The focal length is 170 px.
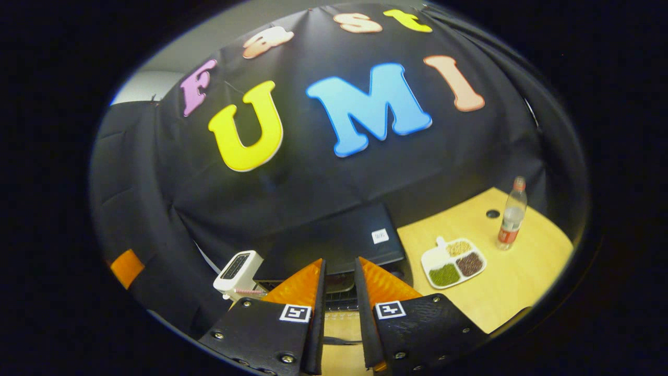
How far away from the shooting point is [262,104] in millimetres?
429

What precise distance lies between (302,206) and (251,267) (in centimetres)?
28.4

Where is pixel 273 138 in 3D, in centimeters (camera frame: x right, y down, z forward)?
(-19.2, -18.7, 46.6)

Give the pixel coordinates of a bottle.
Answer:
(512, 213)

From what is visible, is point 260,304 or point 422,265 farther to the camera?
point 422,265

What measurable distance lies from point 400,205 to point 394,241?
27.4 cm

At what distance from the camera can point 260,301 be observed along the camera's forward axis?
6.8cm

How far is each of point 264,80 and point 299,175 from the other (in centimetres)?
40.3

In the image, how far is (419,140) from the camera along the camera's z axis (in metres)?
0.439

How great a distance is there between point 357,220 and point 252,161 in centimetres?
38.9

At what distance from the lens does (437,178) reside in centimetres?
47.9

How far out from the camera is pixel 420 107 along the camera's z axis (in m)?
0.399

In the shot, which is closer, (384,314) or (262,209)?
(384,314)

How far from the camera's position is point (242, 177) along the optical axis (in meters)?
0.511

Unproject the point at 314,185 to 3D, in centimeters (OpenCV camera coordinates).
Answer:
(-6.5, -2.3, 51.5)

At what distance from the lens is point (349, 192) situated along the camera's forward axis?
518 mm

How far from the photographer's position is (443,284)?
10.49 inches

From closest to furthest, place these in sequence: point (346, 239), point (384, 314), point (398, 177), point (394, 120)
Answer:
point (384, 314)
point (346, 239)
point (394, 120)
point (398, 177)
